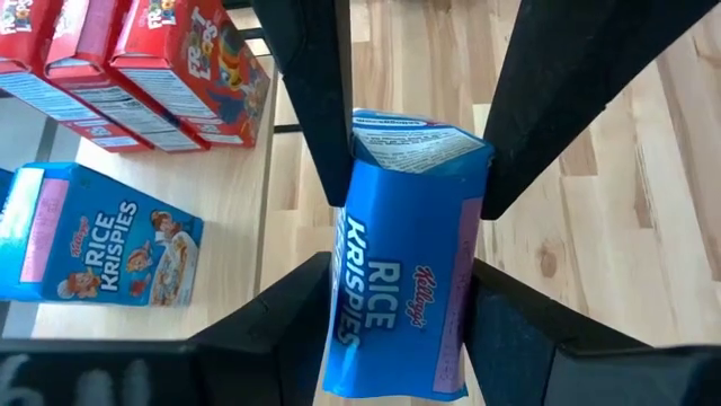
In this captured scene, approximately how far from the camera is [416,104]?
479 millimetres

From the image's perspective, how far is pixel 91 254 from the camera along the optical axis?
20.8 cm

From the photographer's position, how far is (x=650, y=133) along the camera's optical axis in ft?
1.377

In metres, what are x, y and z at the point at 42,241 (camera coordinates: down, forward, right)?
(0.018, 0.186, -0.165)

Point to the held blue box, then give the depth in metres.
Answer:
(400, 283), 0.080 metres

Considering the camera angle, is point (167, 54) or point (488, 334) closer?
point (488, 334)

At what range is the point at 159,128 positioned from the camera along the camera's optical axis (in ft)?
0.944

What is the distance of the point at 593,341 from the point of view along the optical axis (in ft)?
0.191

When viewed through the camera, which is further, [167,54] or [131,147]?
[131,147]

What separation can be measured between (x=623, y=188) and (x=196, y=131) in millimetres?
446

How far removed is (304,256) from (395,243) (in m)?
0.378

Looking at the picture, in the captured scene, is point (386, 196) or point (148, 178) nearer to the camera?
point (386, 196)

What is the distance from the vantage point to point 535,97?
0.230 feet

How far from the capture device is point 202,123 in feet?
0.925

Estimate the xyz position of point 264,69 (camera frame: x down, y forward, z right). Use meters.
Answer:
(-0.131, 0.348, -0.094)

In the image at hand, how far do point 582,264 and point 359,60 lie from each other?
381 millimetres

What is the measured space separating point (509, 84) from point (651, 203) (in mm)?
428

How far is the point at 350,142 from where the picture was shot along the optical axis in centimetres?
7.8
